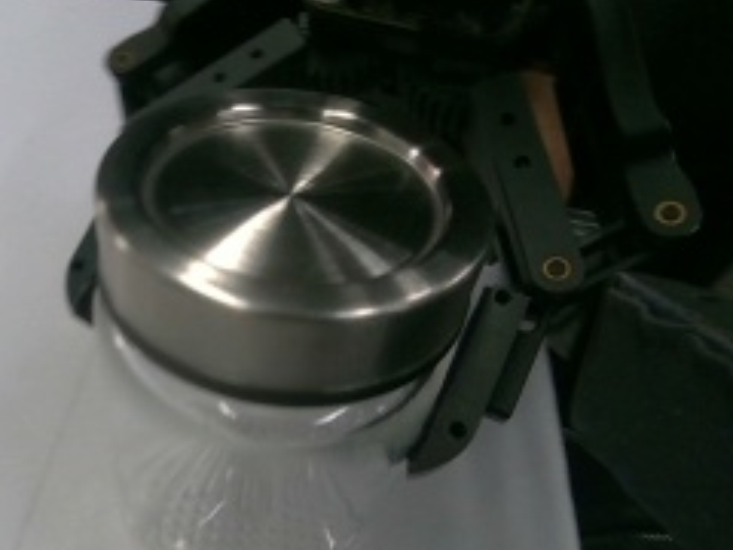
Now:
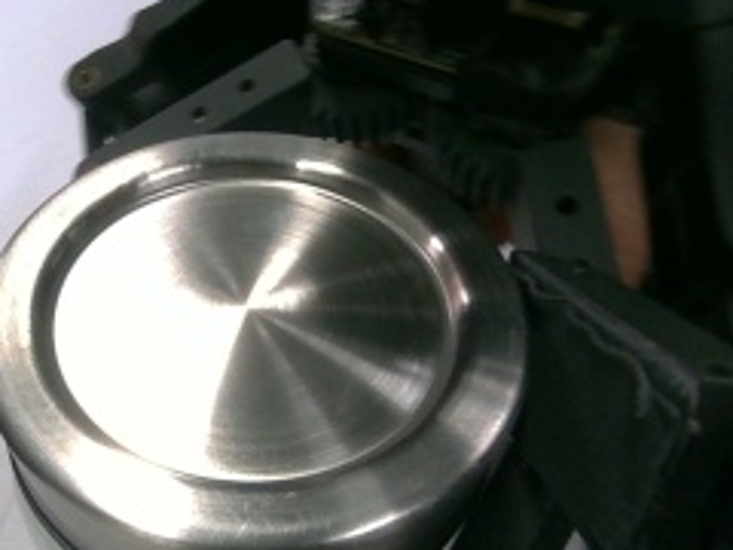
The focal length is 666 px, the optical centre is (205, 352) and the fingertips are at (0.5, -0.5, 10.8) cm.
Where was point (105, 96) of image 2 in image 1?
[138, 72]
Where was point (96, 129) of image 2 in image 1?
[130, 100]
